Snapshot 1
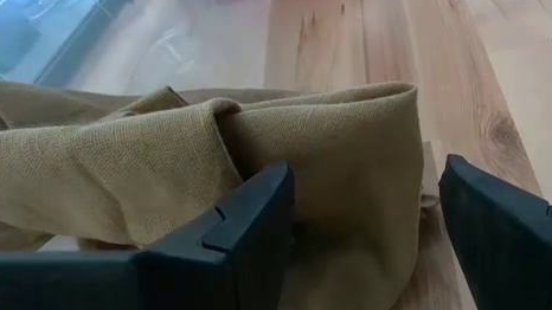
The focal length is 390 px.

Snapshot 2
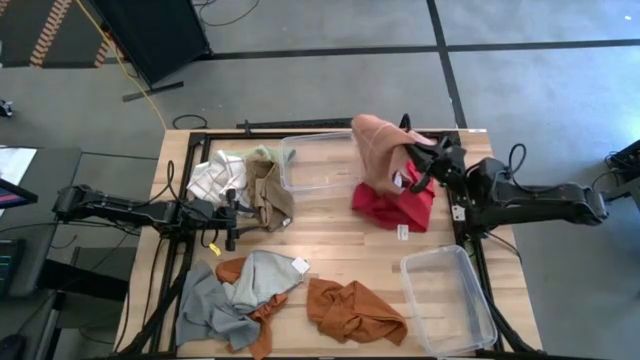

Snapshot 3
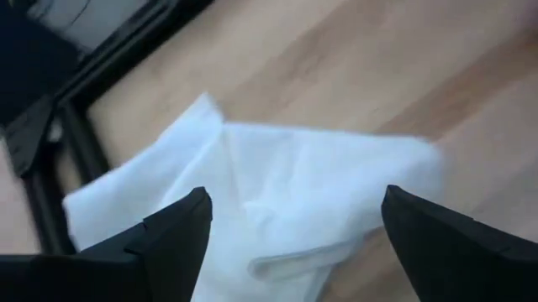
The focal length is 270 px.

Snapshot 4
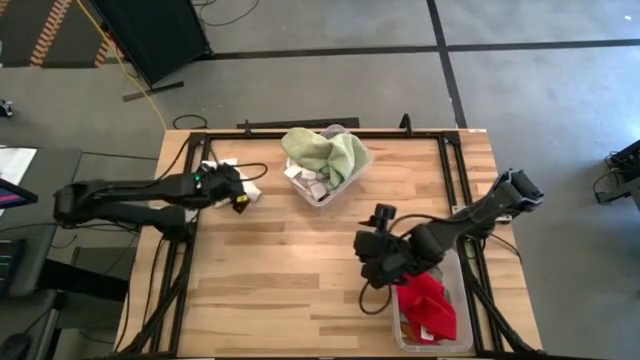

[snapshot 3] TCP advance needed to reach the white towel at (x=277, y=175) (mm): 100
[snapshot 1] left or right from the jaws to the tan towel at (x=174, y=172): left
